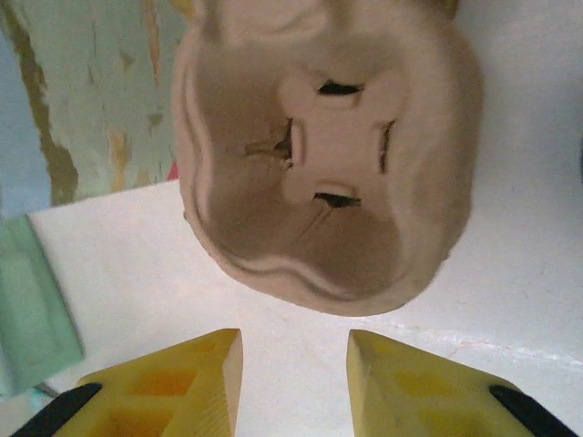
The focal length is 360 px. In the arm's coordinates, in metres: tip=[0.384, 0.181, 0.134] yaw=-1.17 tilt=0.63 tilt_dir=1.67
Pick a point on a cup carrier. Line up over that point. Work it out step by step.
Cup carrier: at (328, 182)
Going straight down, the gripper lands at: (352, 294)
Gap right in the picture ≈ -0.030 m
Gap up in the picture ≈ 0.029 m
Picture right, in the arm's axes = (cos(yaw), sin(yaw)) = (cos(-1.17), sin(-1.17)) = (0.390, -0.921)
Picture up, in the arm's axes = (-sin(yaw), cos(yaw)) = (0.921, 0.390)
Move = gap right × picture right + gap up × picture up = -0.030 × (0.390, -0.921) + 0.029 × (0.921, 0.390) = (0.015, 0.039) m
Goal = tip + move = (0.384, 0.181) + (0.015, 0.039) = (0.399, 0.220) m
Distance to move = √(0.015² + 0.039²) = 0.042 m
Already lined up (within 0.02 m)? 0.042 ≥ 0.02, so no
